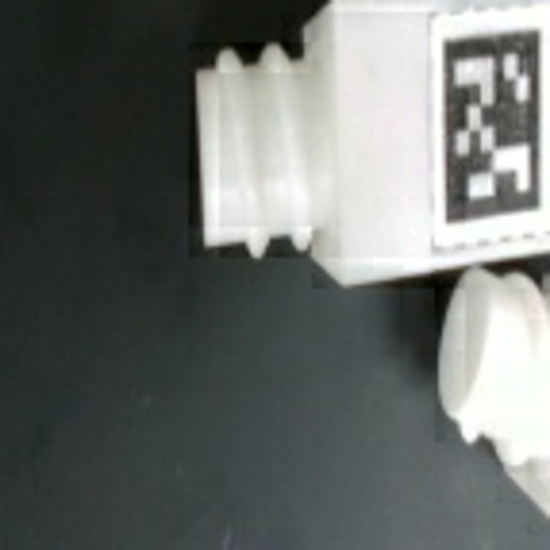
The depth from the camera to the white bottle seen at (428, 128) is 4.5 inches.
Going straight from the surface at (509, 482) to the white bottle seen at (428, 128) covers 2.7 inches.
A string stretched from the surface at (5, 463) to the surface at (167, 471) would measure 1.4 inches.
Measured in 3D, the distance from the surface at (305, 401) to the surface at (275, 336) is 0.5 inches.
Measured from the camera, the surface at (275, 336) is 5.6 inches away.
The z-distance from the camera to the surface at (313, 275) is 5.7 inches.
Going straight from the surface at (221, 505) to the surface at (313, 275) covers 1.5 inches.
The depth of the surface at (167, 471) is 5.6 inches.
